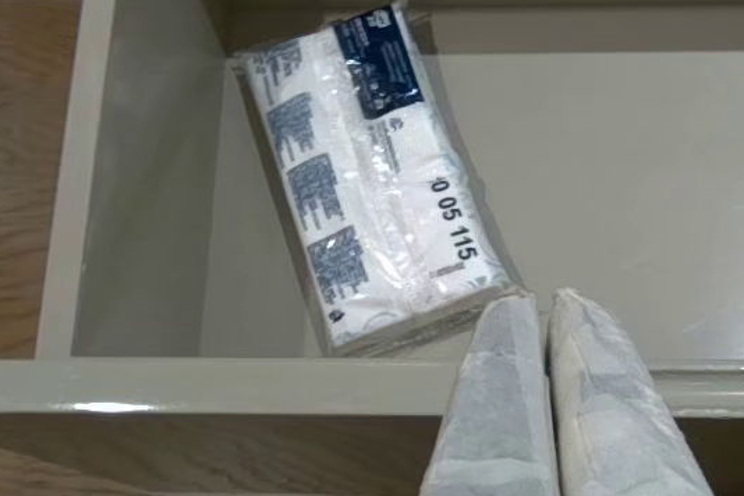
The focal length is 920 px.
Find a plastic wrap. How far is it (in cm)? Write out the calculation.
Pixel: (400, 266)
Endpoints: (287, 210), (456, 152)
Apparent span = sqrt((456 - 287)^2 + (210 - 152)^2) = 179 px
Actual span ≈ 9.9 cm
Distance from the camera = focal length * actual span / apparent span = 920 * 9.9 / 179 = 50.9 cm
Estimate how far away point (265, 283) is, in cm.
53.0
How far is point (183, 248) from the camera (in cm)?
49.8
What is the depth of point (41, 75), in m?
1.04
